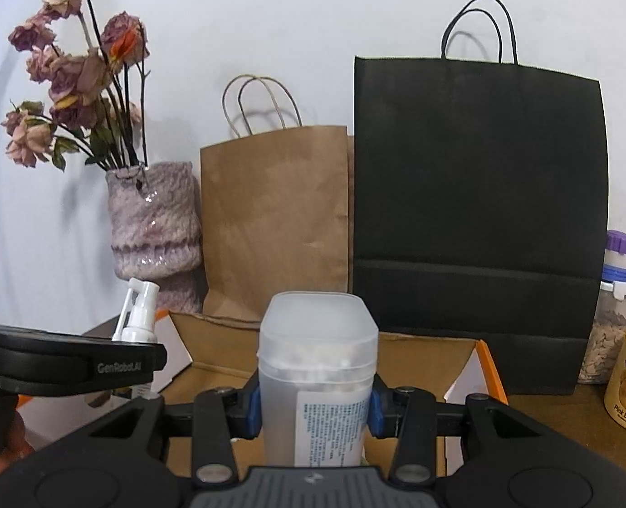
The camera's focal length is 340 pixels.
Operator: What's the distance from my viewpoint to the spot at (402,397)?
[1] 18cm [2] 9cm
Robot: [2]
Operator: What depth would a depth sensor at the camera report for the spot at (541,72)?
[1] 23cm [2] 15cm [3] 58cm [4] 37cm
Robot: [1]
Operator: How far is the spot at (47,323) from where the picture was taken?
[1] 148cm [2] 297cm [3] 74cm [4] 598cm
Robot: [3]
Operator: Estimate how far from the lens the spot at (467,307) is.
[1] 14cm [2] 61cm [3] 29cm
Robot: [3]
